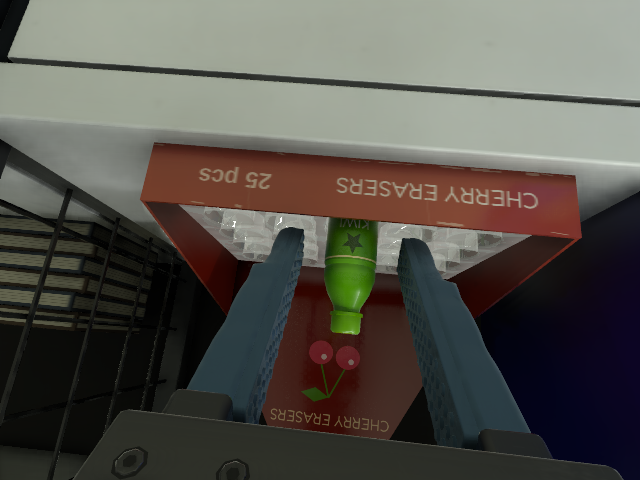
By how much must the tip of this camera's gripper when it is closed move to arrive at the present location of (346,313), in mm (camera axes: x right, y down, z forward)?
(-4, 25, -25)

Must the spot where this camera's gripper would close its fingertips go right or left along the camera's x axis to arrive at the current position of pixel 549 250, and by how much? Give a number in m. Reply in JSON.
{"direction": "right", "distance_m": 0.084}

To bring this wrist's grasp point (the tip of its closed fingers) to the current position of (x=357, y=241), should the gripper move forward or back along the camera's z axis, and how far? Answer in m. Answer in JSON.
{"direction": "back", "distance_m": 0.021}

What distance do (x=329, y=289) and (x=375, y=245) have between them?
27 mm

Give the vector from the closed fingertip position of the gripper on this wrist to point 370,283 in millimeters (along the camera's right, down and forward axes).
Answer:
(6, 13, -20)

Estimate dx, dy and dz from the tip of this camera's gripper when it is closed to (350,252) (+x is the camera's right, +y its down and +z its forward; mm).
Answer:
(-2, 1, -22)

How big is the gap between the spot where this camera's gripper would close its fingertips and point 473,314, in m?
0.112

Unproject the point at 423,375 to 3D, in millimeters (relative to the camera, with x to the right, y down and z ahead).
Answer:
(30, 40, 106)

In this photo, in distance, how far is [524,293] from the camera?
0.807 feet

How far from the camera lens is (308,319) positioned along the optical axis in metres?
0.281

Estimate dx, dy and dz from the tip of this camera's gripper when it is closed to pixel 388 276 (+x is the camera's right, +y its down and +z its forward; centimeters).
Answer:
(4.0, 2.5, 12.2)

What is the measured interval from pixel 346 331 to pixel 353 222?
0.044m

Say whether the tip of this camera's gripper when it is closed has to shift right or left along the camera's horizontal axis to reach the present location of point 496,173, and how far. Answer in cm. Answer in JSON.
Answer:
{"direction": "right", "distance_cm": 5.6}

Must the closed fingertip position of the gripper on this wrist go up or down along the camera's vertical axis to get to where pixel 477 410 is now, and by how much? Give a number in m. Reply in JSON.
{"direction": "down", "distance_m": 0.032}

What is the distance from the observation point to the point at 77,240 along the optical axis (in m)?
0.286

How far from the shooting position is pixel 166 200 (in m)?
0.144

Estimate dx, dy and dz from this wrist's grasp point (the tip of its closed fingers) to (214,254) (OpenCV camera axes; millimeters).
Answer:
(-83, 5, 68)

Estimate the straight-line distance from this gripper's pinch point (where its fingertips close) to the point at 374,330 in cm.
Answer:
13.1

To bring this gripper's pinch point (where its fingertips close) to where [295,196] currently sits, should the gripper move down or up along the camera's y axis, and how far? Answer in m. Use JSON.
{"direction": "up", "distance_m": 0.022}

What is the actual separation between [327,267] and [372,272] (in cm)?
1.9
